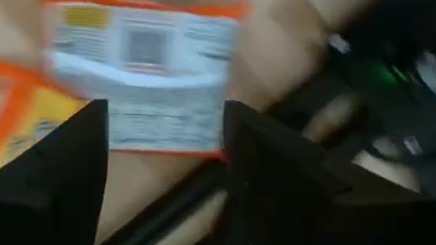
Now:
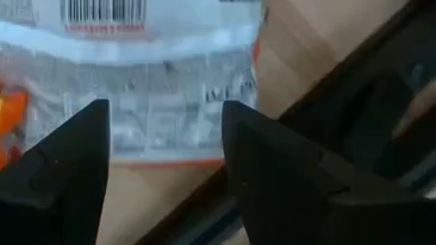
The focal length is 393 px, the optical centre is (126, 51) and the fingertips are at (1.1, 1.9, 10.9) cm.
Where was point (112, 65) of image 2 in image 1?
[144, 88]
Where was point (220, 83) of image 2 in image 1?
[205, 104]
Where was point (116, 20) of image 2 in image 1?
[150, 63]
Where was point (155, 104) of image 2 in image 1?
[165, 115]
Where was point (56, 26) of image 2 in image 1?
[116, 64]
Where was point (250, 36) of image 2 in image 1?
[224, 79]
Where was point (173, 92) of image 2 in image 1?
[177, 106]
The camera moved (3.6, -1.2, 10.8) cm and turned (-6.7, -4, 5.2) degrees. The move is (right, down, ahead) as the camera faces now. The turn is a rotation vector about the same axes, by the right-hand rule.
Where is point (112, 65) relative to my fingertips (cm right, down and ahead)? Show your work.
In image 1: (144, 88)
Lens distortion: small
Corrected for the turn = (144, 88) rotated by (6.7, 4, -5.2) degrees = (173, 39)
Shift in x = 173 − 112 = 61 px
Pixels from centre = 173 − 126 = 47 px
Depth = (focal length × move right − pixels from centre × move ahead) ÷ shift = (393 × 3.6 − 47 × 10.8) ÷ 61 = (1414.8 − 507.6) ÷ 61 = 907.2 ÷ 61 = 14.9 cm
Right of the camera = (x − centre x) × depth ÷ focal length = (112 − 126) × 14.9 ÷ 393 = -0.5 cm
Down from the camera = (y − centre y) × depth ÷ focal length = (65 − 51) × 14.9 ÷ 393 = 0.5 cm
From the fingertips = (right, down, depth) − fingertips = (-0.5, 0.5, 14.9) − (1.1, 1.9, 10.9) = (-1.6, -1.4, 4.0) cm
Between the fingers? no
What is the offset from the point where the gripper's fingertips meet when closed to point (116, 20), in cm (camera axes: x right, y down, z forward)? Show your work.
In image 1: (150, 63)
Lens distortion: small
Corrected for the turn = (150, 63) rotated by (6.7, 4, -5.2) degrees = (177, 13)
Shift in x = 177 − 116 = 61 px
Pixels from centre = 177 − 126 = 51 px
Depth = (focal length × move right − pixels from centre × move ahead) ÷ shift = (393 × 3.6 − 51 × 10.8) ÷ 61 = (1414.8 − 550.8) ÷ 61 = 864 ÷ 61 = 14.2 cm
Right of the camera = (x − centre x) × depth ÷ focal length = (116 − 126) × 14.2 ÷ 393 = -0.4 cm
Down from the camera = (y − centre y) × depth ÷ focal length = (20 − 51) × 14.2 ÷ 393 = -1.1 cm
From the fingertips = (right, down, depth) − fingertips = (-0.4, -1.1, 14.2) − (1.1, 1.9, 10.9) = (-1.5, -3.0, 3.3) cm
Between the fingers? no
